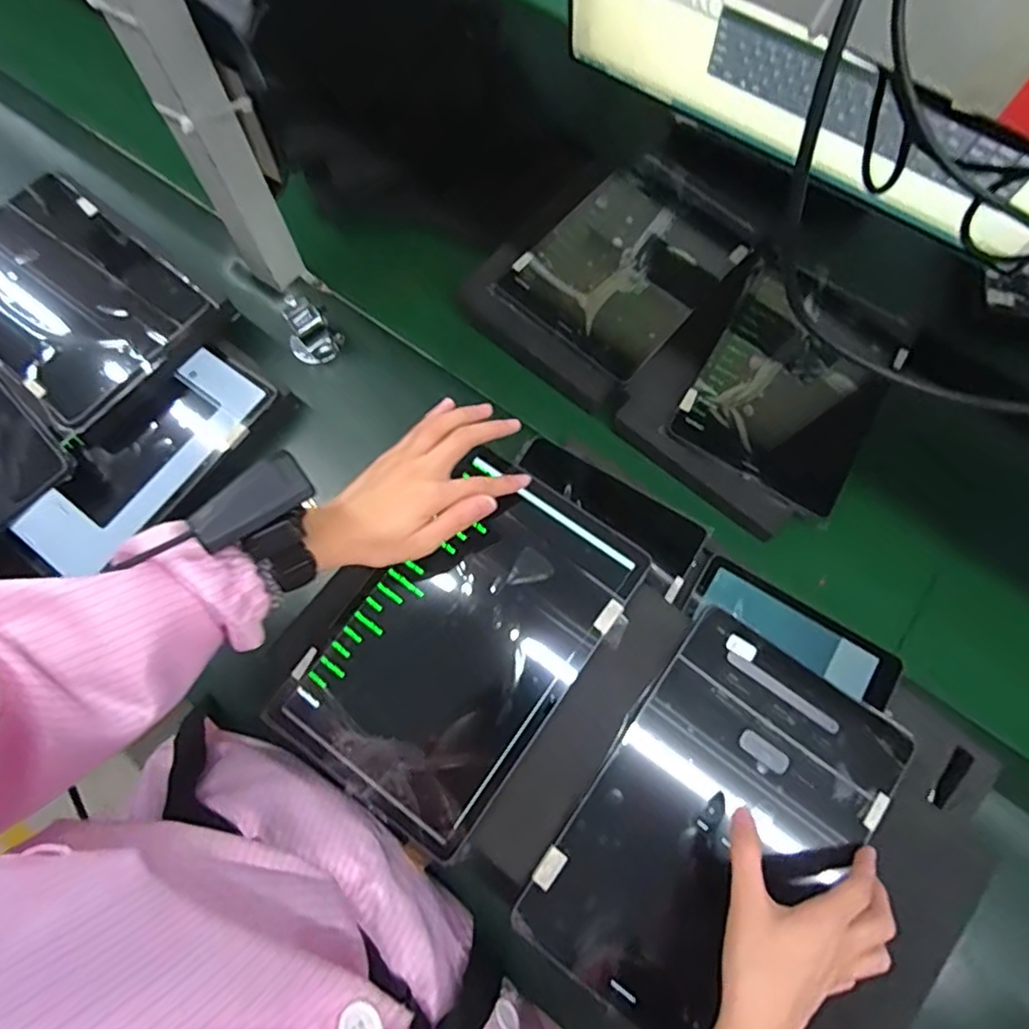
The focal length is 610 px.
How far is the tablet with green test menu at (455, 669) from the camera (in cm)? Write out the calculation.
Opposite edges: (559, 493), (347, 790)
Physical span ≈ 25.8 cm
Span in the image = √((559 - 347)² + (790 - 493)²) = 365 px
Depth = focal length × physical span / span in the image = 610 × 25.8 / 365 = 43.1 cm
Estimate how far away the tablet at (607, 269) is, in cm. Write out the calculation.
Opposite edges: (688, 190), (554, 331)
Physical span ≈ 19.3 cm
Span in the image = √((688 - 554)² + (331 - 190)²) = 195 px
Depth = focal length × physical span / span in the image = 610 × 19.3 / 195 = 60.4 cm
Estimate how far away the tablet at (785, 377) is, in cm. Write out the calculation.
Opposite edges: (843, 290), (742, 473)
Physical span ≈ 19.7 cm
Span in the image = √((843 - 742)² + (473 - 290)²) = 209 px
Depth = focal length × physical span / span in the image = 610 × 19.7 / 209 = 57.5 cm
